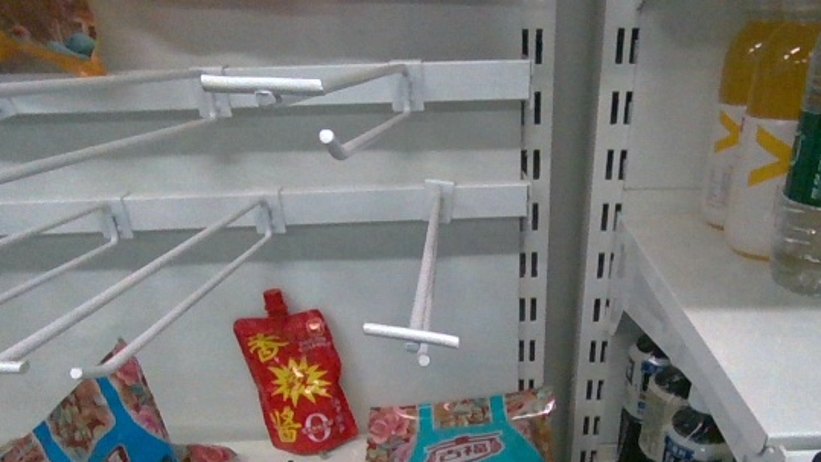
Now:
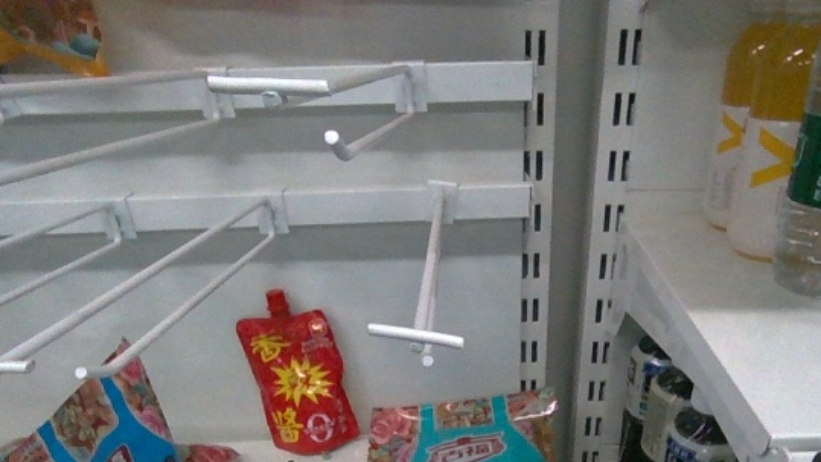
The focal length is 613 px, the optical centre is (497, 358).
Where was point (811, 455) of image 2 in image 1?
[809, 454]
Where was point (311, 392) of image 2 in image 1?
[309, 392]
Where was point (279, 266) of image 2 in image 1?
[276, 265]
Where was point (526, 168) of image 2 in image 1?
[523, 167]
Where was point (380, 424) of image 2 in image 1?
[377, 424]
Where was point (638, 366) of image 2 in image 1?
[636, 365]
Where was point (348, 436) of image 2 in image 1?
[345, 436]
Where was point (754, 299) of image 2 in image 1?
[752, 298]
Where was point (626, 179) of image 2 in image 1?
[624, 177]
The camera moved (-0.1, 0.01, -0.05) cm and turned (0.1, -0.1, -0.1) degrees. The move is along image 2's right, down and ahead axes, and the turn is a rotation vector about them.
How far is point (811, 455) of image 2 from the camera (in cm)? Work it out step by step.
In image 1: (809, 454)
Lens distortion: small
Without the rotation = (809, 454) rotated by (-0.1, 0.1, 0.1) degrees = (810, 456)
Shift in x = 810 - 811 = -1 px, too small to triangulate
Depth ≈ 27.4 cm
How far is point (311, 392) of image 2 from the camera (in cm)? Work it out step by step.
In image 1: (309, 392)
Lens distortion: small
Without the rotation = (309, 392) rotated by (-0.1, 0.1, 0.1) degrees = (310, 393)
Shift in x = 310 - 311 = -1 px, too small to triangulate
Depth ≈ 62.3 cm
